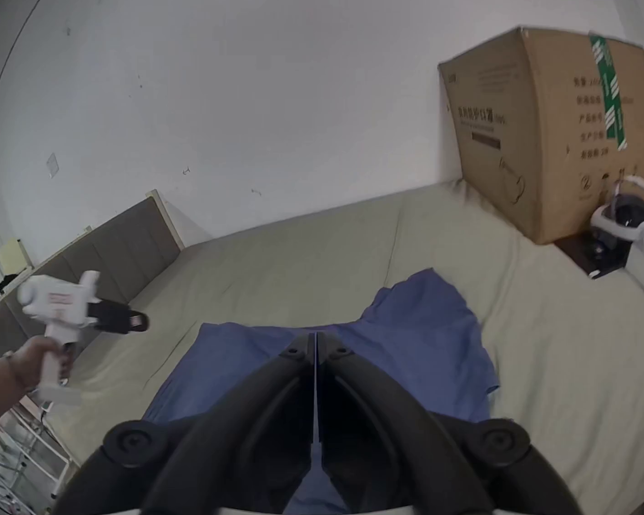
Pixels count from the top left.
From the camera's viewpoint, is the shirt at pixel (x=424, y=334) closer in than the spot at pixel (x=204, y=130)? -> Yep
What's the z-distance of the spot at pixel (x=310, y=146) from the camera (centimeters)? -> 102.2 centimeters or so.
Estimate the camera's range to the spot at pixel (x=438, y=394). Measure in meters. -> Somewhere near 0.316 meters.
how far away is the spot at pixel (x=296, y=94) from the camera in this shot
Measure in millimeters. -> Somewhere near 909 millimeters.
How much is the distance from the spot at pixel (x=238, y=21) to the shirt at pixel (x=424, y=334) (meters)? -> ~1.285 meters
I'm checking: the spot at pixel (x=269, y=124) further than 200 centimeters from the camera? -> Nope
